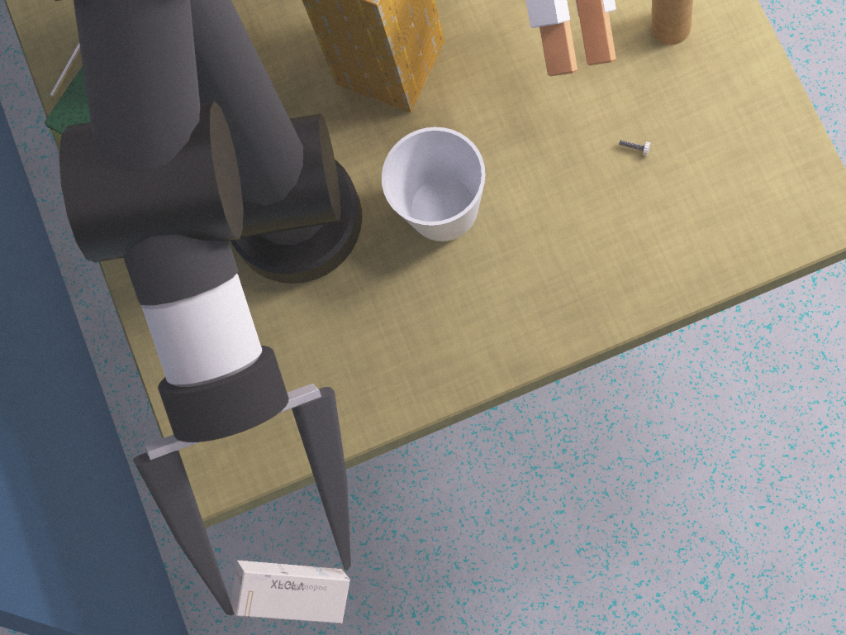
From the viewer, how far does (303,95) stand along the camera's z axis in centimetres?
150.6

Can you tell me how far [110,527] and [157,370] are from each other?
478 millimetres

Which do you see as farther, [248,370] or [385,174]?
[385,174]

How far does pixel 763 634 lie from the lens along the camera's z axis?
196.9cm

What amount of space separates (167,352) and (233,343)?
42mm

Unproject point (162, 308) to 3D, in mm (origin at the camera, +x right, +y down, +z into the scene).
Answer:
(-163, -5, 1074)

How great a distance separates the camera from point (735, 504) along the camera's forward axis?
2013mm

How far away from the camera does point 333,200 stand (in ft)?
4.45

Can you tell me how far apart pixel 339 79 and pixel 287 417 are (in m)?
0.30

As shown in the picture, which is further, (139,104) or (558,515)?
(558,515)

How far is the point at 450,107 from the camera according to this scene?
1487 millimetres

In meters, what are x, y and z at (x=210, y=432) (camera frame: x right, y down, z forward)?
(-0.134, 0.073, 1.086)

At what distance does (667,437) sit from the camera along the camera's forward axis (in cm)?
204.4

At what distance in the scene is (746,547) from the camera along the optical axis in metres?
2.00

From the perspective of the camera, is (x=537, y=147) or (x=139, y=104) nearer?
(x=139, y=104)

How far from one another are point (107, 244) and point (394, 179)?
400 millimetres

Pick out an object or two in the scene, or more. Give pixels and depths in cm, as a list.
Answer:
- cup [434, 182]: 146.5 cm

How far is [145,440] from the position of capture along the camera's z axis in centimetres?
211.9
